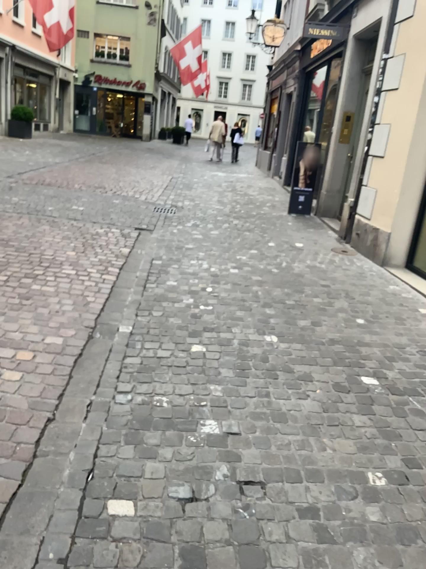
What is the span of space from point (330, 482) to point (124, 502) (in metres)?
0.85

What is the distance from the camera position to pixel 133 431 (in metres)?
2.19

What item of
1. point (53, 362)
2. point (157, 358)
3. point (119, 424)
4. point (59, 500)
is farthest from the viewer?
point (157, 358)

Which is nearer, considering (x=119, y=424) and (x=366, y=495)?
(x=366, y=495)

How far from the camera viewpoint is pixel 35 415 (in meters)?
2.22

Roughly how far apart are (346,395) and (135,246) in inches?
114

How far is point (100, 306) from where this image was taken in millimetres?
3547

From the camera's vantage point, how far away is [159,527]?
1.68 m

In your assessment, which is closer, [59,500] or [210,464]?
[59,500]

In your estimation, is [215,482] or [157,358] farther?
[157,358]

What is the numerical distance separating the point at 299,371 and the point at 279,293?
141cm

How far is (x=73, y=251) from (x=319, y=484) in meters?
3.36

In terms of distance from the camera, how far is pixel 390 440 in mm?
2311

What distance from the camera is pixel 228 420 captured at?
234cm

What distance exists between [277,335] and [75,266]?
195 centimetres

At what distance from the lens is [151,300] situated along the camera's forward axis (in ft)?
12.4

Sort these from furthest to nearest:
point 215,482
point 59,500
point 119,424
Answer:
1. point 119,424
2. point 215,482
3. point 59,500

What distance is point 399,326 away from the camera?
3799 mm

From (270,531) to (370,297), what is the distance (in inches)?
124

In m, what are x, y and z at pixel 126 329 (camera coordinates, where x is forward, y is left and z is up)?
(3.26, 0.59, -0.35)

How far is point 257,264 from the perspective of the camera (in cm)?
490

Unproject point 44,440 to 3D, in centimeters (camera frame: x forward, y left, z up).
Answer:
(208, 73, -71)

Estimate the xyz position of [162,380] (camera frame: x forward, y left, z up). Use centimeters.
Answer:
(267, 28, -57)
